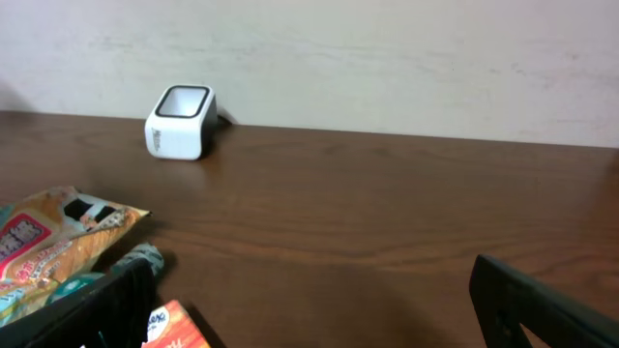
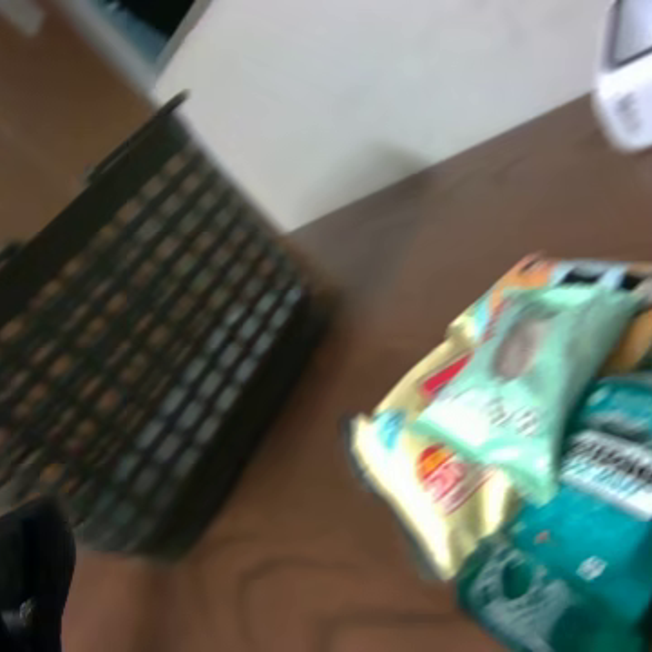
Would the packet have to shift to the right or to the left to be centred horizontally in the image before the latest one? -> Right.
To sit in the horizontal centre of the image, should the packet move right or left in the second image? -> Left.
